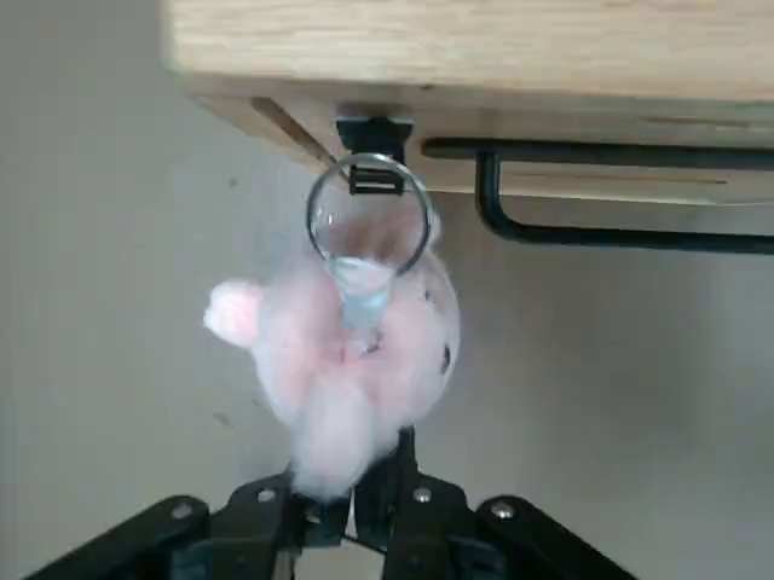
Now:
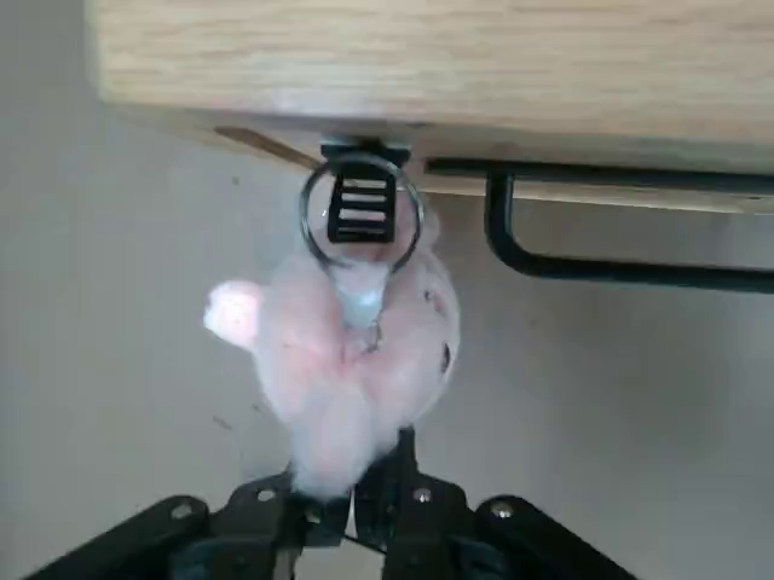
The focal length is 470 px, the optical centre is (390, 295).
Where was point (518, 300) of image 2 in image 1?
[508, 295]
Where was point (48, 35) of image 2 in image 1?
[53, 44]
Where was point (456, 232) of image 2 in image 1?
[448, 230]
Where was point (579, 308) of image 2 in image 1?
[568, 303]
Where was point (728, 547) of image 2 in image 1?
[716, 534]
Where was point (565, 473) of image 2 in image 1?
[557, 464]
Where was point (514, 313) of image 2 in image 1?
[505, 308]
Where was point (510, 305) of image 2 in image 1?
[501, 300]
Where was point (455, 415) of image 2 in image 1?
[449, 408]
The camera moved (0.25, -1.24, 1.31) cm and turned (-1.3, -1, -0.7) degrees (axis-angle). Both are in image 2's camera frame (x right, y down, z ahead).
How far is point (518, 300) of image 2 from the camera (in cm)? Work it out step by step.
Match in image 1: (508, 295)
Lens distortion: small
Without the rotation = (508, 295) rotated by (1.3, 1, 0.7) degrees = (517, 286)
Disparity in y = 286 − 300 = -14 px
Pixels from centre = 286 − 295 = -9 px
Depth = (focal length × move down − pixels from centre × move ahead) ÷ disparity = (470 × (-1.24) − (-9) × 1.31) ÷ (-14) = (-582.8 − (-11.79)) ÷ (-14) = -571.01 ÷ (-14) = 40.8 cm
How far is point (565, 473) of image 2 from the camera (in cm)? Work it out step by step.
Match in image 1: (557, 464)
Lens distortion: small
Without the rotation = (557, 464) rotated by (1.3, 1, 0.7) degrees = (563, 455)
Disparity in y = 455 − 473 = -18 px
Pixels from centre = 455 − 295 = 160 px
Depth = (focal length × move down − pixels from centre × move ahead) ÷ disparity = (470 × (-1.24) − 160 × 1.31) ÷ (-18) = (-582.8 − 209.6) ÷ (-18) = -792.4 ÷ (-18) = 44.0 cm
